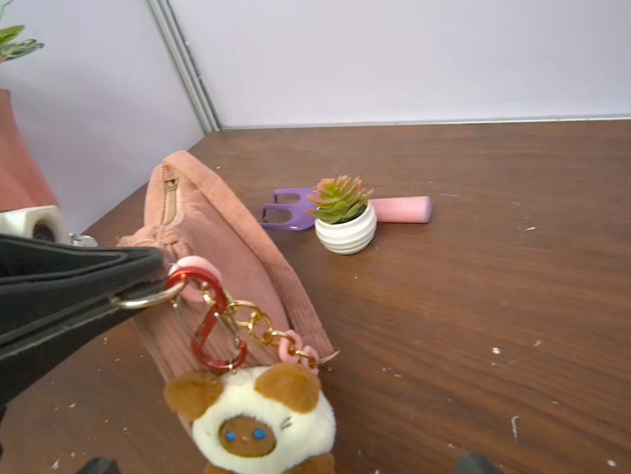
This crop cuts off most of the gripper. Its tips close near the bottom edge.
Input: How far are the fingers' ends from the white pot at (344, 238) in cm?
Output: 28.0 centimeters
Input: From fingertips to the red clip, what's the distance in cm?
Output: 6.8 centimeters
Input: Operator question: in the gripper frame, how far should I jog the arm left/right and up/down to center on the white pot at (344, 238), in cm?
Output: 6.8 centimeters to the right, then 4.2 centimeters down
